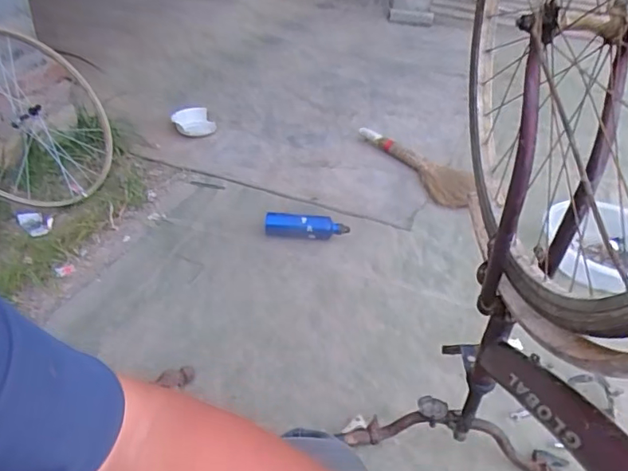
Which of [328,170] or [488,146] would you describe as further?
[328,170]

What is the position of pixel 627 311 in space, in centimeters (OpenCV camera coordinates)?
(27.0, 6.5, 46.4)

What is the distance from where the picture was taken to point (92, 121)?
1924 mm

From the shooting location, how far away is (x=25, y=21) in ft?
5.463

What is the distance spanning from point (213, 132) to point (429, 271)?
3.484 feet

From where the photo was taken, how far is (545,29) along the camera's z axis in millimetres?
559

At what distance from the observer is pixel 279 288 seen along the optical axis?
1418 mm

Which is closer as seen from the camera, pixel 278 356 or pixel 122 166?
pixel 278 356

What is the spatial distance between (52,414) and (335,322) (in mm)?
1130

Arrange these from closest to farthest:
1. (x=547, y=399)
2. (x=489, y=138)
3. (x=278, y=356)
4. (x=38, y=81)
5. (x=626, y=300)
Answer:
(x=626, y=300), (x=547, y=399), (x=489, y=138), (x=278, y=356), (x=38, y=81)

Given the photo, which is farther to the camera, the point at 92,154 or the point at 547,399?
the point at 92,154

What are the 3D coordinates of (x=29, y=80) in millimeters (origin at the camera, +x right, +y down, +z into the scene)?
(-950, -519, 1721)

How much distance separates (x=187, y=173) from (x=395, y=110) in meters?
0.941

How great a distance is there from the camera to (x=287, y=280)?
144.0 cm

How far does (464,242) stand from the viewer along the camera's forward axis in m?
1.615

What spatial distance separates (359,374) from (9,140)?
4.308 ft

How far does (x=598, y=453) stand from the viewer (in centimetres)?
51.0

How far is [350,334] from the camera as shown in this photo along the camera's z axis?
1329 mm

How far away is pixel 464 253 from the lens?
1599 mm

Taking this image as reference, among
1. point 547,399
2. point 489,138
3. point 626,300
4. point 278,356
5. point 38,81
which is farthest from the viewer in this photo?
point 38,81

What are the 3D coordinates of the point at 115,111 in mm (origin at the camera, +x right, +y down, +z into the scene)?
(-835, -518, 2176)

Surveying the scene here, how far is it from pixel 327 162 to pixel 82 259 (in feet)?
2.989

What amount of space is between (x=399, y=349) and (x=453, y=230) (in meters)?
0.527
